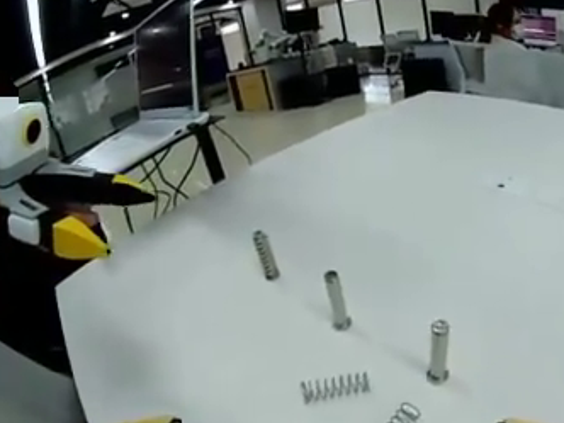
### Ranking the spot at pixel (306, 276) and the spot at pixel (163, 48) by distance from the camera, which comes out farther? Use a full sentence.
Depth comparison of the spot at pixel (306, 276) and the spot at pixel (163, 48): the farther is the spot at pixel (163, 48).

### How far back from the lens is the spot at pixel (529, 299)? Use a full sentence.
The image puts the spot at pixel (529, 299) at a depth of 26 centimeters.

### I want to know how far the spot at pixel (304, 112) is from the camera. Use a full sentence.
Seen from the camera, the spot at pixel (304, 112) lies at a depth of 459 centimeters.

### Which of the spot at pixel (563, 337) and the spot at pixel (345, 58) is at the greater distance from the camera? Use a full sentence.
Between the spot at pixel (563, 337) and the spot at pixel (345, 58), the greater distance from the camera belongs to the spot at pixel (345, 58).

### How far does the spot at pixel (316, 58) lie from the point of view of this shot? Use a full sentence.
Seen from the camera, the spot at pixel (316, 58) lies at a depth of 510 centimeters.

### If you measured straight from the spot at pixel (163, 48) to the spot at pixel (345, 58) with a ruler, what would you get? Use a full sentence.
The vector from the spot at pixel (163, 48) to the spot at pixel (345, 58) has a length of 513 centimeters.

